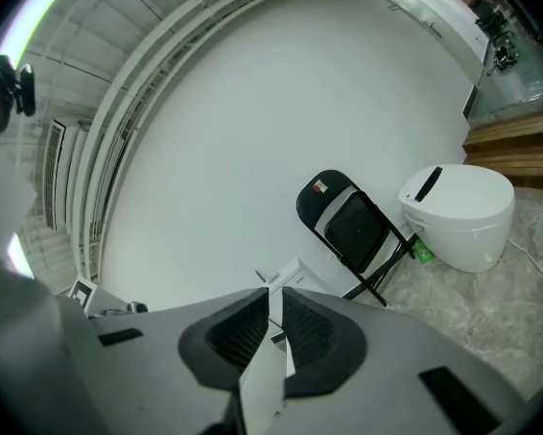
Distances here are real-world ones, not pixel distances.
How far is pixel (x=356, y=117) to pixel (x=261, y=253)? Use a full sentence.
The direct distance between pixel (x=356, y=117) and pixel (x=261, y=253) works out to 1269 mm.
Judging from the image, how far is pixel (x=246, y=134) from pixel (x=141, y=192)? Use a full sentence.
The real-world distance between pixel (x=246, y=134) and pixel (x=141, y=192) is approximately 1248 mm.
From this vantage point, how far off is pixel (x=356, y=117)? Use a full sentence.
The distance between the camera and pixel (x=356, y=117) comes out to 848 mm.
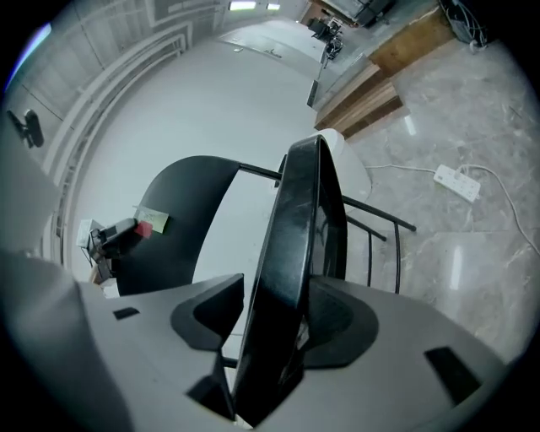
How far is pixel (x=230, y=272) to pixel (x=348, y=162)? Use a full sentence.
The direct distance between pixel (x=230, y=272) and pixel (x=348, y=162) works out to 1179 mm.
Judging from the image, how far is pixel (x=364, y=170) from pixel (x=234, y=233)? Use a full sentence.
The real-world distance between pixel (x=364, y=170) and pixel (x=234, y=233) is approximately 1080 mm.
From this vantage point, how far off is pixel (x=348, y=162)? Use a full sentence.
The distance between the camera and pixel (x=348, y=162) comes out to 548 mm.
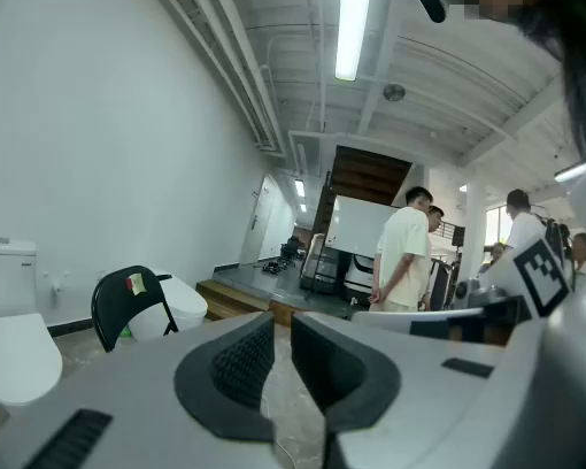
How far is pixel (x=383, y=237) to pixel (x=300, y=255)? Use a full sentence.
The direct distance between pixel (x=383, y=237) and pixel (x=300, y=255) works out to 4801 mm.
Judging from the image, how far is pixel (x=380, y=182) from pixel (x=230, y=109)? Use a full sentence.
The real-world distance between pixel (x=380, y=182) and pixel (x=230, y=109) is approximately 2829 mm.
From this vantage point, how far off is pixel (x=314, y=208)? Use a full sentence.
The distance between the camera and pixel (x=314, y=208) comes out to 5573 mm.
